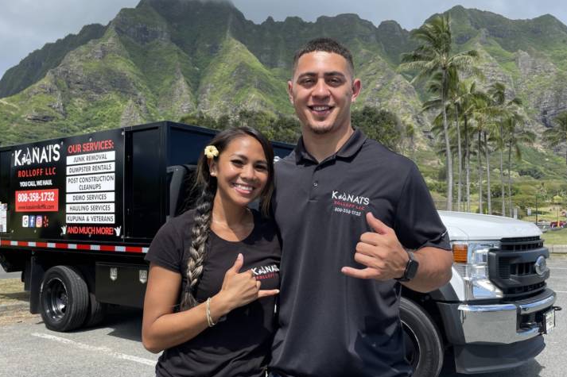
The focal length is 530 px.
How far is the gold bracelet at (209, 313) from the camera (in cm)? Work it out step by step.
Edge pixels: (207, 298), (212, 326)
Actual size ≈ 9.3 cm
Apparent size = √((212 - 207)² + (326 - 298)²) = 28 px
Depth = focal length × actual size / apparent size = 530 × 9.3 / 28 = 176.0 cm
